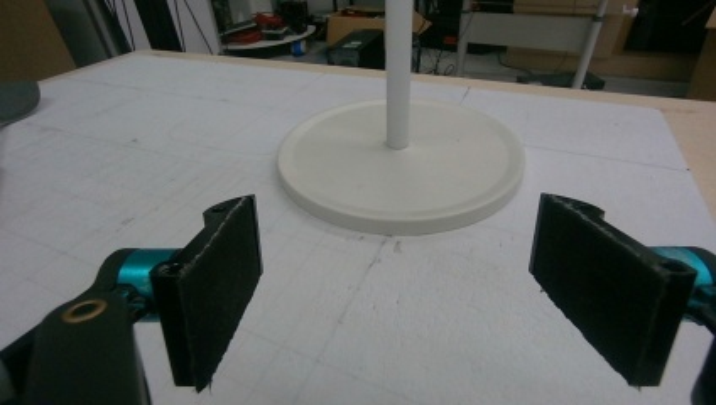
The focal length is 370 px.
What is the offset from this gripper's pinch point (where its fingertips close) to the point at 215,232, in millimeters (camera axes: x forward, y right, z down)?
(-34, -39, -2)

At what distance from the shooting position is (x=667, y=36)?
1.911 m

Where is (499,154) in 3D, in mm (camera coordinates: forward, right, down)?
(290, 113, -39)

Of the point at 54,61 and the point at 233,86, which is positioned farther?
the point at 54,61

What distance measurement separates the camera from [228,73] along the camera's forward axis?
0.540m

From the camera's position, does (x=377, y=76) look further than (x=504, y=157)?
Yes

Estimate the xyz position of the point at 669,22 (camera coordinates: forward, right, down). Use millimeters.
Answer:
(1875, 1608, -931)

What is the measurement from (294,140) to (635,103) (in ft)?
1.207

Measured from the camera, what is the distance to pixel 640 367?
0.222 feet

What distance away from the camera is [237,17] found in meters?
3.014

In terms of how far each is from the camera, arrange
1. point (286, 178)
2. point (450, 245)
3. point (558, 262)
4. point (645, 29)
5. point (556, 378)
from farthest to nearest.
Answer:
point (645, 29), point (286, 178), point (450, 245), point (556, 378), point (558, 262)

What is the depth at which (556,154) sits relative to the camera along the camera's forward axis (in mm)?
316

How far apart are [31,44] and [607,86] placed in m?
2.857

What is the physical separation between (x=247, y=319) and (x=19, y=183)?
0.917 ft

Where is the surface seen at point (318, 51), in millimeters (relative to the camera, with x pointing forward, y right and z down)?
(3015, -319, -1255)

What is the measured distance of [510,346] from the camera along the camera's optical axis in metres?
0.173

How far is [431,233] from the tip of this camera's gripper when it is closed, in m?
0.133

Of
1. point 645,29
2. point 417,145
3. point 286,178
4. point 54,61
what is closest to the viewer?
point 286,178

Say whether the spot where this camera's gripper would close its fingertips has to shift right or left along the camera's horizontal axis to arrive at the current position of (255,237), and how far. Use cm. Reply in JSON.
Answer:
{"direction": "left", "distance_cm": 3.6}

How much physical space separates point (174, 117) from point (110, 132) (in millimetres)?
67

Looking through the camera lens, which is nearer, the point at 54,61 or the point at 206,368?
the point at 206,368

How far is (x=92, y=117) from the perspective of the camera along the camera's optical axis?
1.414ft

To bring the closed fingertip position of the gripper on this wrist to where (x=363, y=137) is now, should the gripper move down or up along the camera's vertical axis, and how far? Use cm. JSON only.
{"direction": "up", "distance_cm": 6.7}

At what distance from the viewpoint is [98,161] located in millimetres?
344

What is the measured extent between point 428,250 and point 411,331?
0.193ft

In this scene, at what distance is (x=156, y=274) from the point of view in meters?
0.064
